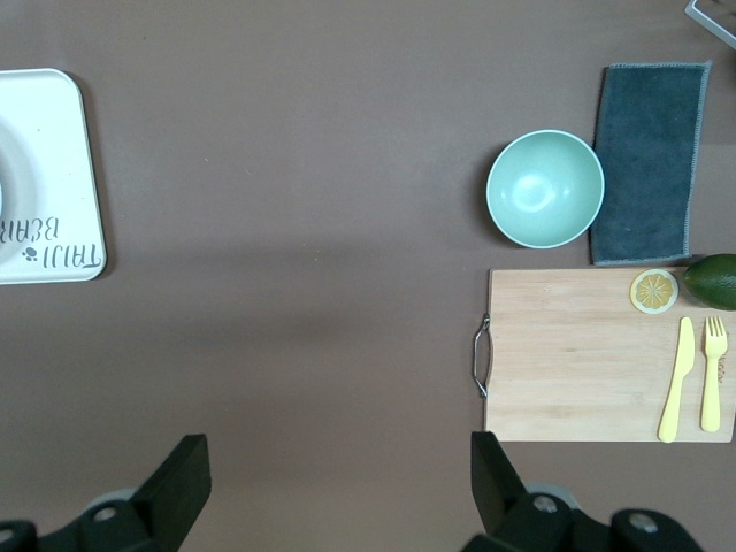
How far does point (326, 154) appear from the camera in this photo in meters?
0.555

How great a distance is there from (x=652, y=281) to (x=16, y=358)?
33.87 inches

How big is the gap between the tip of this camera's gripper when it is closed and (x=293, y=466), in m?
0.523

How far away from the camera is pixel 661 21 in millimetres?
515

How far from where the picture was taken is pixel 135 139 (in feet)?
1.838

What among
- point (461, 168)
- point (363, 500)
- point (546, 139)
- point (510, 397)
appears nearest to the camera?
point (546, 139)

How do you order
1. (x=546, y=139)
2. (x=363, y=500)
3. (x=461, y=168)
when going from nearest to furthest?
(x=546, y=139) < (x=461, y=168) < (x=363, y=500)

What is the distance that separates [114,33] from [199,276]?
0.313 m

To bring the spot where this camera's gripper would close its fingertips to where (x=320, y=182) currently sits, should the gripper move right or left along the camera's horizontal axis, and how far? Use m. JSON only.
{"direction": "left", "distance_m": 0.053}

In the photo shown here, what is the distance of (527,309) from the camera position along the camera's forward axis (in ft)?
1.874

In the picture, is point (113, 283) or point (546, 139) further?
point (113, 283)

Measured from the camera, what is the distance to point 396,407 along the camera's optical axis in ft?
2.004

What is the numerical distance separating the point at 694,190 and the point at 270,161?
52.9 cm

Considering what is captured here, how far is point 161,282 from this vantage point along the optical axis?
1.940 feet

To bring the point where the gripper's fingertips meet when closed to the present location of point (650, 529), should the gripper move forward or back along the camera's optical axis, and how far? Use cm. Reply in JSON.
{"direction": "back", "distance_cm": 7.2}

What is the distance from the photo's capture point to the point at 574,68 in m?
0.527

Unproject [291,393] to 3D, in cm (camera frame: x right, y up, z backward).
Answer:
(-10.9, -16.0, -61.3)

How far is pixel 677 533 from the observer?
0.092 meters

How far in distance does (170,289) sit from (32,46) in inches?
13.35

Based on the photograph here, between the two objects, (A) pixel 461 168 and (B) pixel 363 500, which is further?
(B) pixel 363 500

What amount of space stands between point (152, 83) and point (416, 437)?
0.576m

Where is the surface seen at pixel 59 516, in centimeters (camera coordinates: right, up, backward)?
(-46.7, -35.9, -66.2)

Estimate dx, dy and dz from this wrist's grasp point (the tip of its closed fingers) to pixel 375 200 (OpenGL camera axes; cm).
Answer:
(1.7, 15.7, -39.9)

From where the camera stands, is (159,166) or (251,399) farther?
(251,399)

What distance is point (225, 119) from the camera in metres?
0.552

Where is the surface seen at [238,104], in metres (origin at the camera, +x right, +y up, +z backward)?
(-0.163, 0.215, -0.548)

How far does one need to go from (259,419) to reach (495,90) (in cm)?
53.0
